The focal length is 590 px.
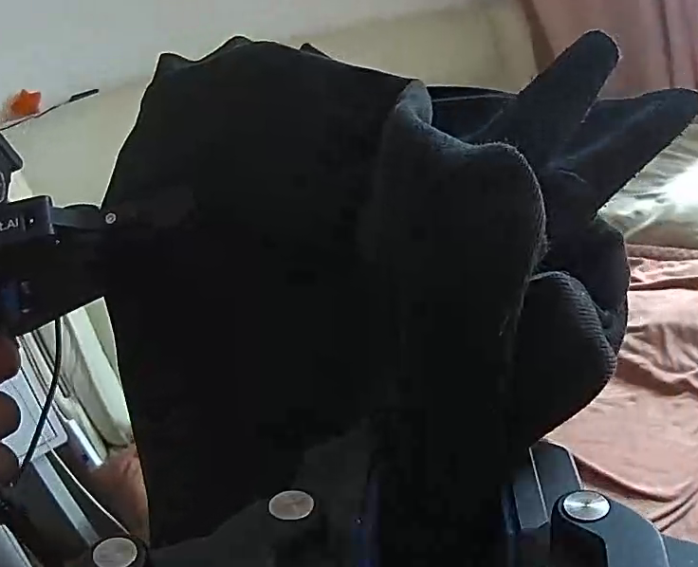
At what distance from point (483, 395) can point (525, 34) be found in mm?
1987

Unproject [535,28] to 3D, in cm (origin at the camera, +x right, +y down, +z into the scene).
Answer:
(59.2, -83.1, 177.6)

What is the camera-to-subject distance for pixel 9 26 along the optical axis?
96.9 cm

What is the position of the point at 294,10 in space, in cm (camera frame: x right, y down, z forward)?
(-14.9, -66.3, 137.4)

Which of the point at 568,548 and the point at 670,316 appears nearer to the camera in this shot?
the point at 568,548

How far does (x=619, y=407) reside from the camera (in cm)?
75.0

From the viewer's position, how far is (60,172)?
1.06 meters

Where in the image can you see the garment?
(346, 287)

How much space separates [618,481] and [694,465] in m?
0.09

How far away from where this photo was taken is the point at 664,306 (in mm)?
888

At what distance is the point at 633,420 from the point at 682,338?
0.18 meters

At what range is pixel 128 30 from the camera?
3.711 feet

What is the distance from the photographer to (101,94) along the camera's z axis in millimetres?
1093

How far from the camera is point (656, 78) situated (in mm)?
1537

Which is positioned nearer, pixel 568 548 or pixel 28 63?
pixel 568 548

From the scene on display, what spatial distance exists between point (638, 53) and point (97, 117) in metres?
1.47

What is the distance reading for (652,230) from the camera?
111.5 cm
